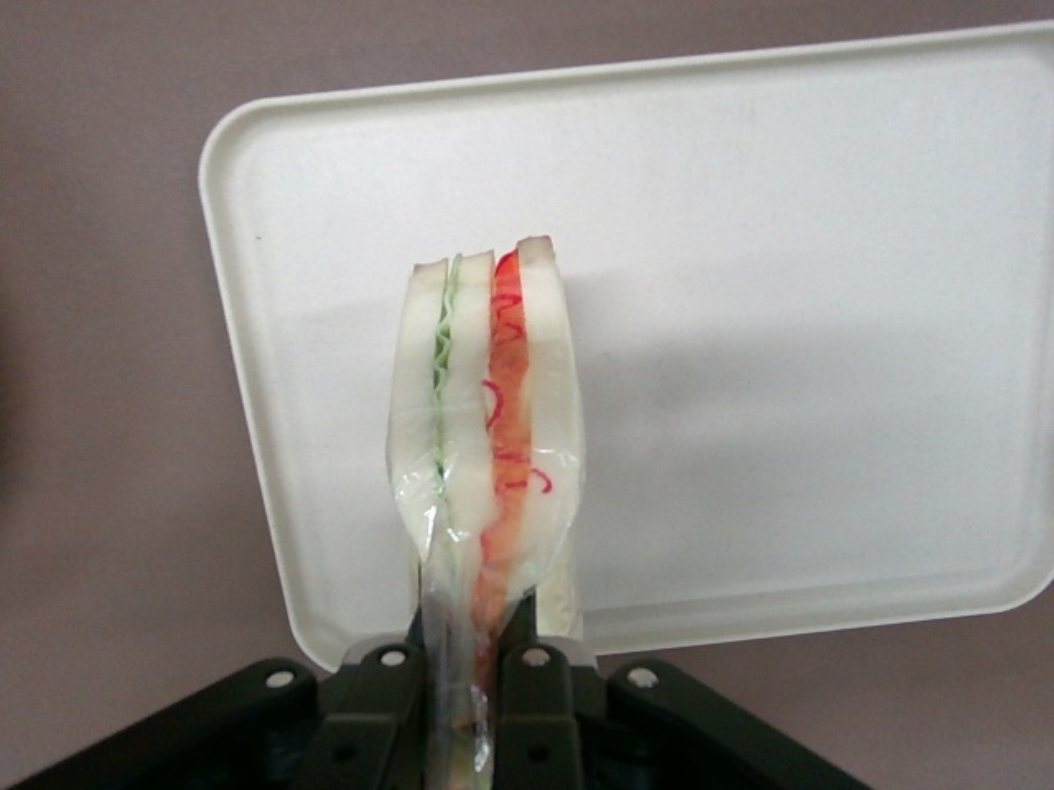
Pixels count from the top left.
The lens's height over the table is 11 in.
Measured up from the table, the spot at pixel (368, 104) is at 0 in.
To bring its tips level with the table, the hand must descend 6 in.
